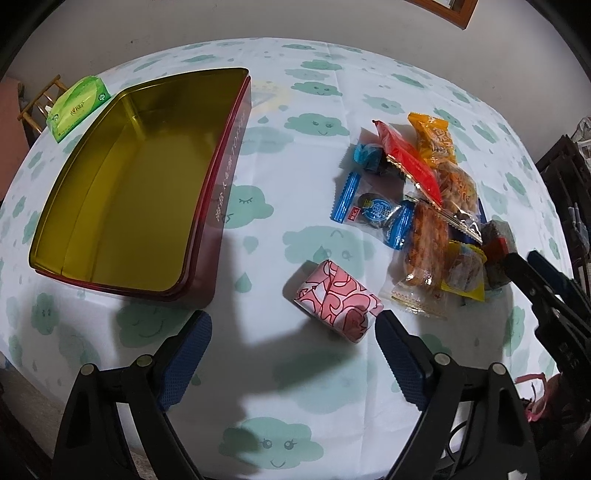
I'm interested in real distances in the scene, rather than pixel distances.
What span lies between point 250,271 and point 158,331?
0.081 m

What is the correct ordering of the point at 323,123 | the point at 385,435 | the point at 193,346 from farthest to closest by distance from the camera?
the point at 323,123, the point at 385,435, the point at 193,346

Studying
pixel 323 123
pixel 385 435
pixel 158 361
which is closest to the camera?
pixel 158 361

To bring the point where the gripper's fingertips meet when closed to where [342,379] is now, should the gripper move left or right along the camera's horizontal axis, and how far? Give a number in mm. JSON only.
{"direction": "right", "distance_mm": 33}

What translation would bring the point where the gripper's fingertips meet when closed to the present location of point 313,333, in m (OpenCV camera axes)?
(0.013, 0.020, 0.013)

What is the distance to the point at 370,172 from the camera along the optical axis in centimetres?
19.8

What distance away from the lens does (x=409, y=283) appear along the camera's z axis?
150mm

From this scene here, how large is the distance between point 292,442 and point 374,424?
0.059 meters

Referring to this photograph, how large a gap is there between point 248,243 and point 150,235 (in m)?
0.085

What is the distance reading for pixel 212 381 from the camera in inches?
4.94

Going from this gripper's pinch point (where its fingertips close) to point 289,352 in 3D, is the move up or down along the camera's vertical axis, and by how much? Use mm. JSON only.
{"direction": "down", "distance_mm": 31}

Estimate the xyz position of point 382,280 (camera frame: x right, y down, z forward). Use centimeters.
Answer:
(6.6, 2.2, 16.1)

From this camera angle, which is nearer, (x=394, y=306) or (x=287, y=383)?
(x=287, y=383)

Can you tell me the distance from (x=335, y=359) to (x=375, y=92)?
0.354 meters

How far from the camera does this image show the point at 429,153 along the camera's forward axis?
0.202 meters

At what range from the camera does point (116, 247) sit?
15.3 centimetres

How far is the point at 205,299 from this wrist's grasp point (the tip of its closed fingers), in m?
0.056

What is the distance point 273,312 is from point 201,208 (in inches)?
3.18

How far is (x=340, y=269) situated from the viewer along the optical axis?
0.137 meters

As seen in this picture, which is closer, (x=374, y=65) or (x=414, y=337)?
(x=414, y=337)

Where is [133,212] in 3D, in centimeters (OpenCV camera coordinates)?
(-14.5, -3.5, 16.6)

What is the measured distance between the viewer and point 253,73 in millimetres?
262

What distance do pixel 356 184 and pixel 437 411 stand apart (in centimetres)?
16.3

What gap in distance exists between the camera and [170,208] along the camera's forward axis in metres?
0.170

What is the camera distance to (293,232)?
0.555ft

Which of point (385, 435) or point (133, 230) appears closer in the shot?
point (385, 435)

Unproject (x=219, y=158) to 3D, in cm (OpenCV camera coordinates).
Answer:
(-5.0, -6.1, 13.7)
